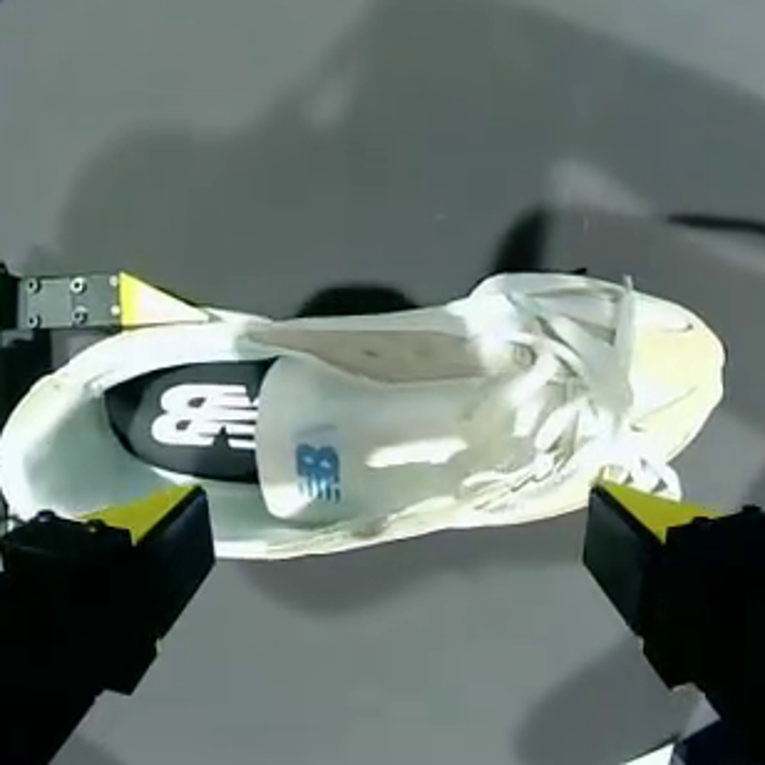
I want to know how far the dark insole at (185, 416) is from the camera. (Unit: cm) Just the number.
19.0
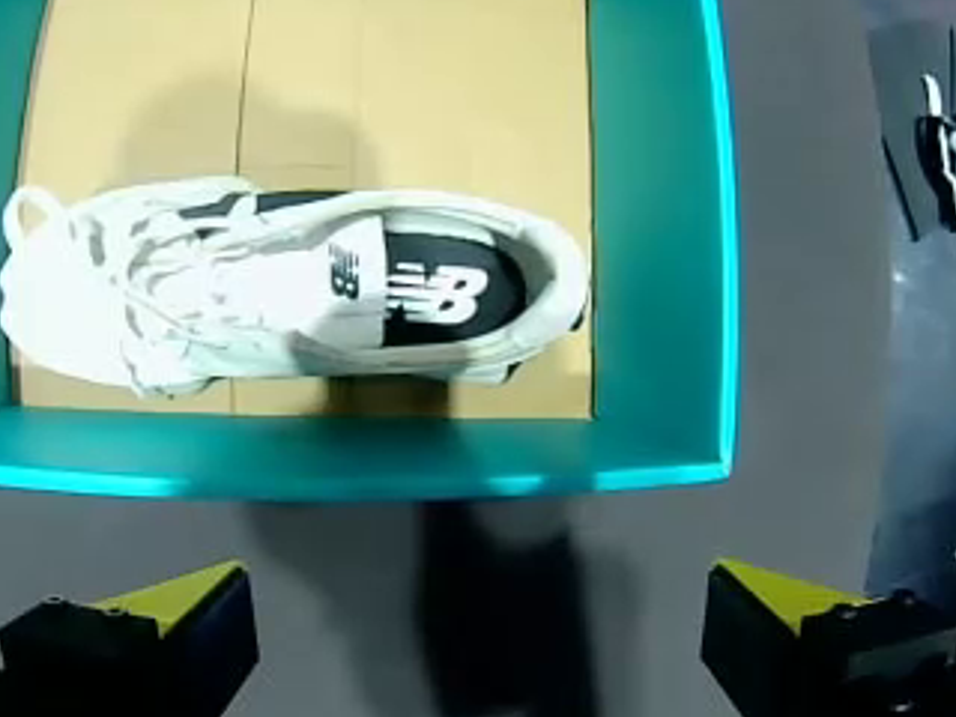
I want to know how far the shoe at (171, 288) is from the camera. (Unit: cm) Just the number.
24.6
